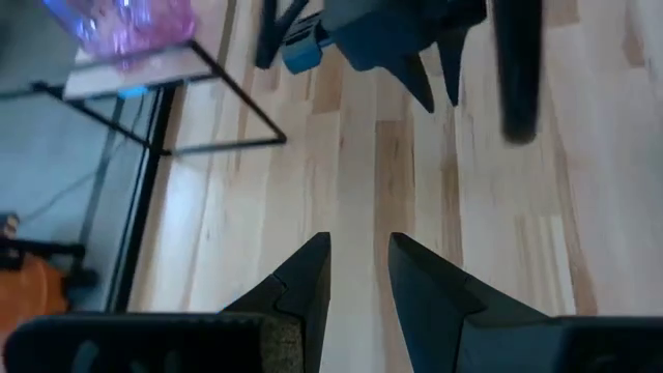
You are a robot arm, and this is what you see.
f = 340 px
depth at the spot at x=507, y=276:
30.6 cm
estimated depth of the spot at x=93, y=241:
163.5 cm
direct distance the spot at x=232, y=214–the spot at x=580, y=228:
36.9 cm
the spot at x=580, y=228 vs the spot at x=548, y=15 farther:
the spot at x=548, y=15
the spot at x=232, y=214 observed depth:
42.1 cm
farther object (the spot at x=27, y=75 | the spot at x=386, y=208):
the spot at x=27, y=75
